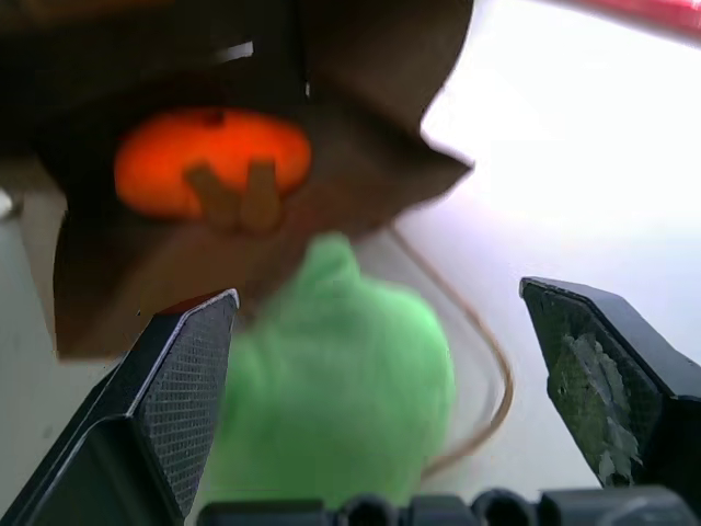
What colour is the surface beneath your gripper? White
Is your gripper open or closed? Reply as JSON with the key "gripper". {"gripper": "open"}
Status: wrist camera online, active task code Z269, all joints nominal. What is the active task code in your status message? Z269
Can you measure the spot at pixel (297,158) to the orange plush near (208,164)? About 1.7 in
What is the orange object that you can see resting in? A brown paper bag
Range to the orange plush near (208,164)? About 8.1 in
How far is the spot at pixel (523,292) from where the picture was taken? About 4.2 in
